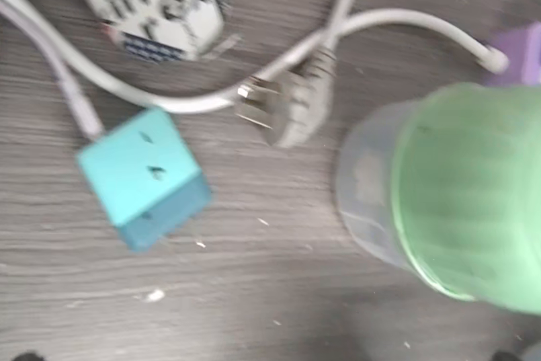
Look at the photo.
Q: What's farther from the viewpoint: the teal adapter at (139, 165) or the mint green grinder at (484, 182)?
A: The teal adapter.
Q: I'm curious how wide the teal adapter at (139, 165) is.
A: ~0.040 meters.
